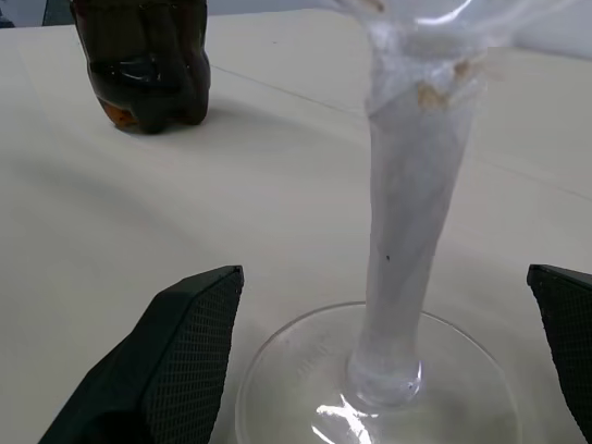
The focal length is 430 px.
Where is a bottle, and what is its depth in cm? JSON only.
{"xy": [142, 25], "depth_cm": 21.4}
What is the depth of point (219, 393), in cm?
8.8
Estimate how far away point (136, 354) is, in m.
0.061
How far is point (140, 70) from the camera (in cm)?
22.6
